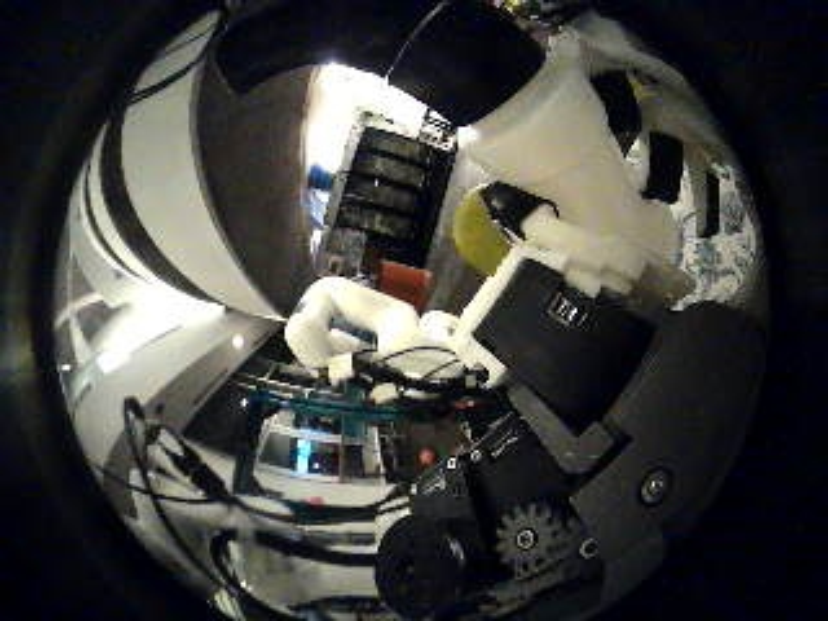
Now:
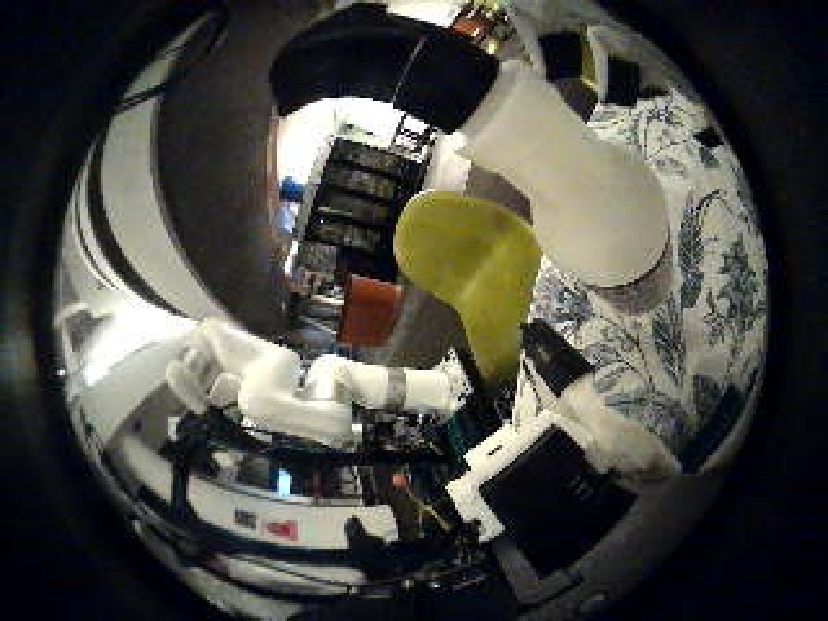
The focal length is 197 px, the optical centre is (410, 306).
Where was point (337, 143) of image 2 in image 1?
[366, 131]
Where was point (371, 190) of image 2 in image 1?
[399, 177]
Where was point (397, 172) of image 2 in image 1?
[424, 160]
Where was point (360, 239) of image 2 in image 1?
[389, 226]
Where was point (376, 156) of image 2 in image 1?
[403, 144]
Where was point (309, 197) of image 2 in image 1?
[338, 184]
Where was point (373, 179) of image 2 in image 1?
[401, 167]
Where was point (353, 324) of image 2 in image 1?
hidden
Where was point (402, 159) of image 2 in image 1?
[430, 147]
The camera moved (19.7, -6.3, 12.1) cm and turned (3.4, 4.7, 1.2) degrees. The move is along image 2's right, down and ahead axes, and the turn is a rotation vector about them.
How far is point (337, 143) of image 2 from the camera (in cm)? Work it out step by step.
Same point in image 1: (366, 131)
Lens distortion: too large to triangulate
Depth by eye ≈ 267.2 cm
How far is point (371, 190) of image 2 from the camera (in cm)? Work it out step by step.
Same point in image 1: (399, 177)
Lens distortion: too large to triangulate
Depth by eye ≈ 313.5 cm
